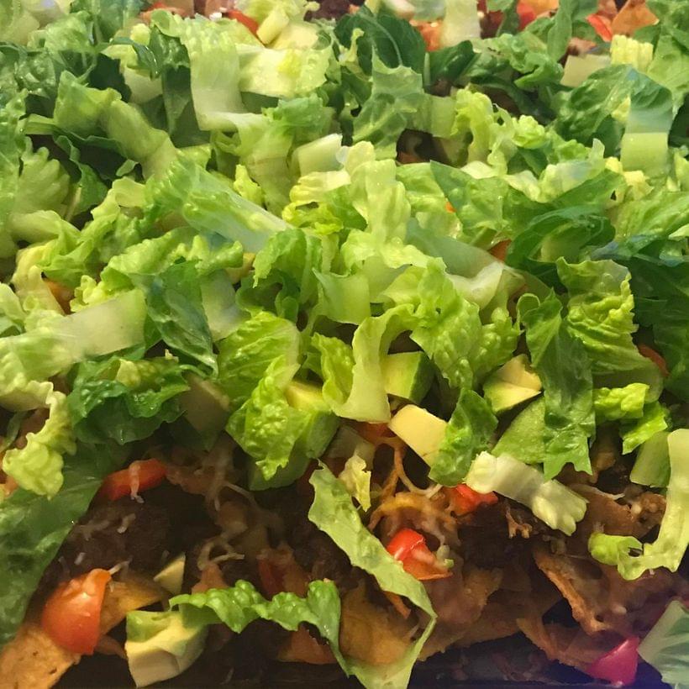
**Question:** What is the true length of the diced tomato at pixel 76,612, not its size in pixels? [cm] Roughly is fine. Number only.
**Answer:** 2

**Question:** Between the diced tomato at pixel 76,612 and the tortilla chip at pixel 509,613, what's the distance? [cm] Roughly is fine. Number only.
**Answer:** 11

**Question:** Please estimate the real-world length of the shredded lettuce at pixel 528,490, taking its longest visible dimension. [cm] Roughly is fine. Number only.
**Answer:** 3

